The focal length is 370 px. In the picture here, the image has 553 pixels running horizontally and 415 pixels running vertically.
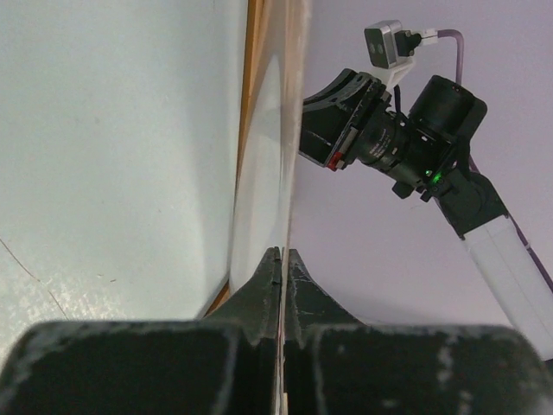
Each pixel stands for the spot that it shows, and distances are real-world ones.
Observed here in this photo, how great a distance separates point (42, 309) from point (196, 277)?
184 mm

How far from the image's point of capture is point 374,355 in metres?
0.031

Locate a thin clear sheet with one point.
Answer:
[263, 156]

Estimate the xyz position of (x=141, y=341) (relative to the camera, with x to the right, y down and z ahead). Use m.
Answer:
(-0.012, 0.012, 0.033)

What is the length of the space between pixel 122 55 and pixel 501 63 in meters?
0.520

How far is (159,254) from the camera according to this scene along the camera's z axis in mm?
272

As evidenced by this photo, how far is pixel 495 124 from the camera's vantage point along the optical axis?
55.3cm

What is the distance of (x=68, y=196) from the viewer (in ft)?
0.568

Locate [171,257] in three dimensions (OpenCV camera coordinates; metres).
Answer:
(-0.081, 0.039, 0.292)

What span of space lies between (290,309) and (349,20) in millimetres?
539

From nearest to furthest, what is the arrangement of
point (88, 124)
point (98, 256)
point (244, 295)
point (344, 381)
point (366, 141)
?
point (344, 381), point (244, 295), point (88, 124), point (98, 256), point (366, 141)

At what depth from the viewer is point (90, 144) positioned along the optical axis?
0.178 m

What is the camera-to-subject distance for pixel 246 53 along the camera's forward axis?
1.119ft

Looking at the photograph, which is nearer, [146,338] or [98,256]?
[146,338]

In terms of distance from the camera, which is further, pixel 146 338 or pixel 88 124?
pixel 88 124

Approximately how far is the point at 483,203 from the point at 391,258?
0.389 m

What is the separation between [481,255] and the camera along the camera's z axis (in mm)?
410

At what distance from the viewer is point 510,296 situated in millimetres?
416
